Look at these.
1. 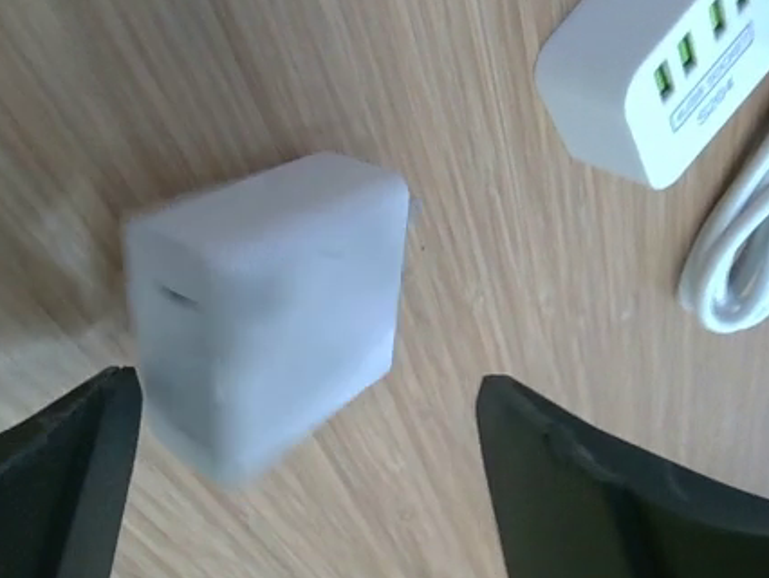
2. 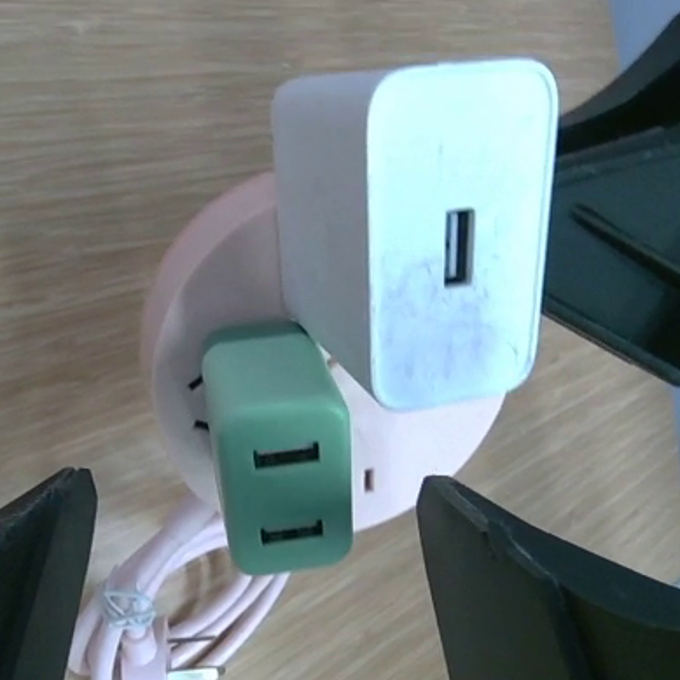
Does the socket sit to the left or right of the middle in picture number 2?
left
